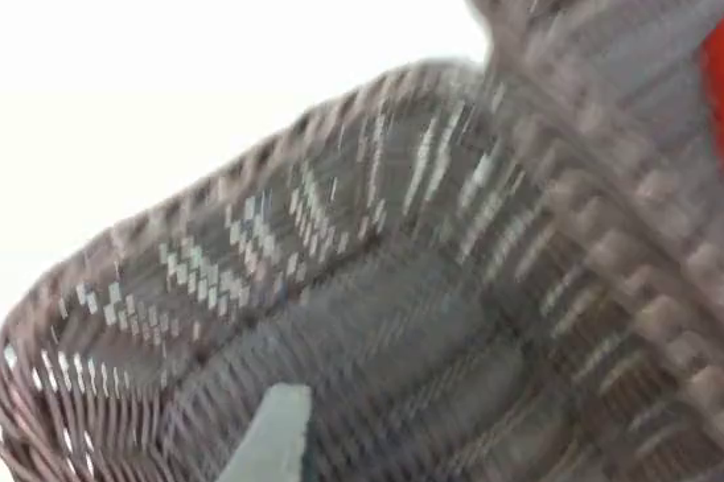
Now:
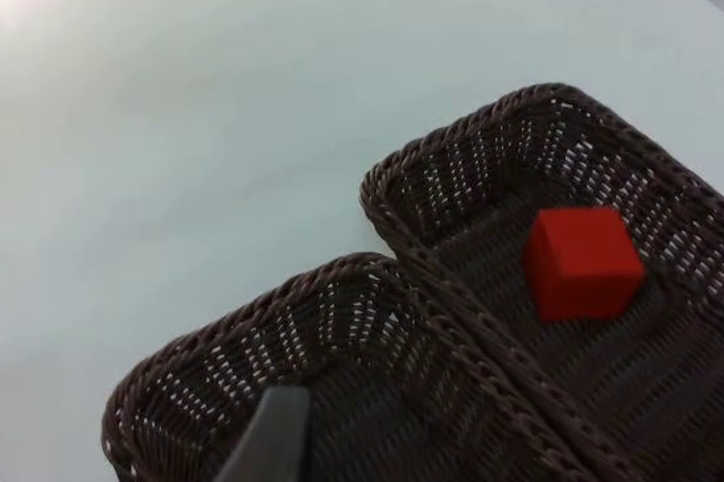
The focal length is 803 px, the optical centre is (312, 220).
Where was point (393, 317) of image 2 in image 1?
[481, 167]
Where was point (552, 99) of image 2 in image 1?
out of view
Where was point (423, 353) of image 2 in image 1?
[534, 229]
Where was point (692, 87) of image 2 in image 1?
out of view
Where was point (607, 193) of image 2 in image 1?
out of view
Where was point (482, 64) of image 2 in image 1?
out of view
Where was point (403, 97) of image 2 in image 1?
out of view
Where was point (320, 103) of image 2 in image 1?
out of view
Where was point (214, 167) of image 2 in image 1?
out of view
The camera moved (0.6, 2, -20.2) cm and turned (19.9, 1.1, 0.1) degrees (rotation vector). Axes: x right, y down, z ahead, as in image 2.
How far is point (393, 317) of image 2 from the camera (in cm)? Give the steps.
Match in image 1: (481, 167)
Lens distortion: small
Corrected for the turn = (481, 167) rotated by (-19.9, -1.1, -0.1) degrees = (471, 451)
Parallax in y = 451 - 317 = 134 px
Pixels from centre = 451 - 220 = 231 px
Depth = (focal length · move down - pixels from centre · move ahead) / parallax = (803 · 2 - 231 · (-20.2)) / 134 = (1606 - (-4666.2)) / 134 = 6272.2 / 134 = 46.8 cm
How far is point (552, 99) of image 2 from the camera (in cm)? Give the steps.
Match in image 1: out of view, so can't triangulate
Depth by eye ≈ 55.0 cm
